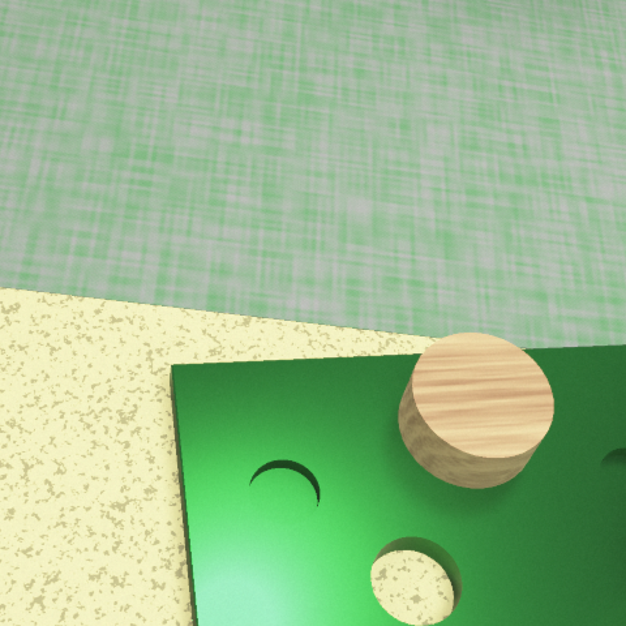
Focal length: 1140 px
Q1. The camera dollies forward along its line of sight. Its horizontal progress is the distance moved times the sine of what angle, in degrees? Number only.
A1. 37

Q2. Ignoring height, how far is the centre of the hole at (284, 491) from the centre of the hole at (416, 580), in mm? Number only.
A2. 40

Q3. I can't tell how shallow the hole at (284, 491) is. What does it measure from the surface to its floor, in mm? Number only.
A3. 5

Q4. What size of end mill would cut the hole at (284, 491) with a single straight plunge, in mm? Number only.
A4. 19

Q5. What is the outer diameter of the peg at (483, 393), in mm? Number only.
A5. 39

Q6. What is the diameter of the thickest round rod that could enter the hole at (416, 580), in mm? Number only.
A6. 24

